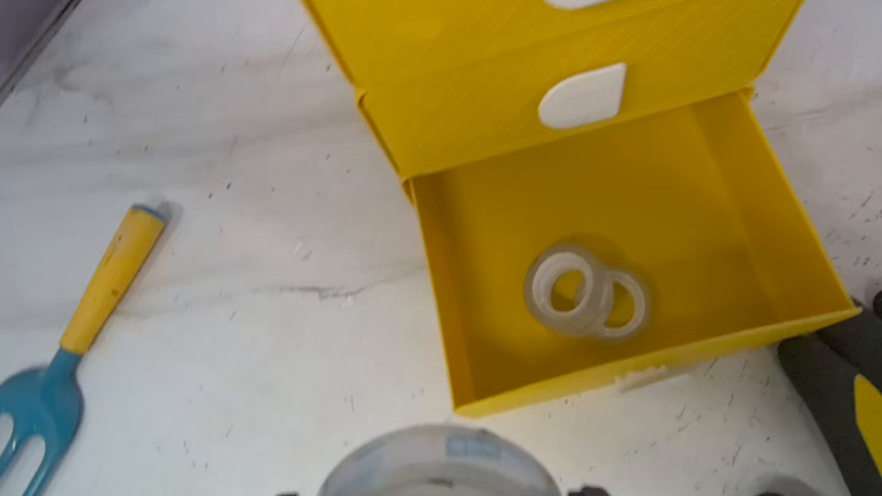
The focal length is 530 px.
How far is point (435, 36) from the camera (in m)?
0.197
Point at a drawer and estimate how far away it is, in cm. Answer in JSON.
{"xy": [661, 60], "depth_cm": 23.4}
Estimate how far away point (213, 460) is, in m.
0.324
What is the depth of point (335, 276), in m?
0.356
